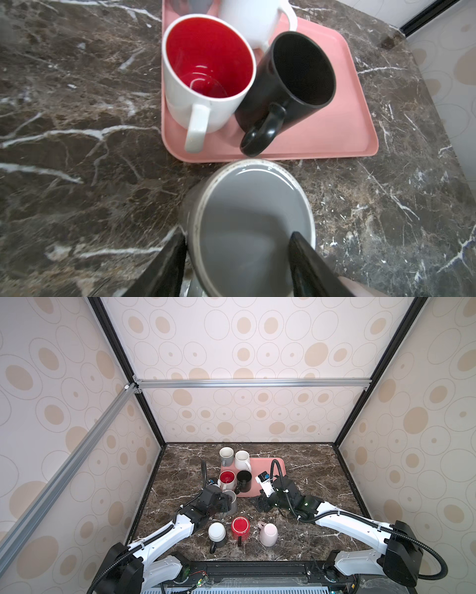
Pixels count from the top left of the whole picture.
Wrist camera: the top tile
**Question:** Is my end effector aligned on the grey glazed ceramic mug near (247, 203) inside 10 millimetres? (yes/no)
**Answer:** No.

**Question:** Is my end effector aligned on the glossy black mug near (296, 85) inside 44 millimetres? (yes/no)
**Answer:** No.

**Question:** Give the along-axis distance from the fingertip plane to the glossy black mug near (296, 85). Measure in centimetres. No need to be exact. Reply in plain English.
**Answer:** Only counting the approach direction, the glossy black mug near (296, 85) is forward of the fingertip plane by 17 centimetres.

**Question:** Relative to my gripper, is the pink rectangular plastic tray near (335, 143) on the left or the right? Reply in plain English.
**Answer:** With respect to the fingers, the pink rectangular plastic tray near (335, 143) is located on the right.

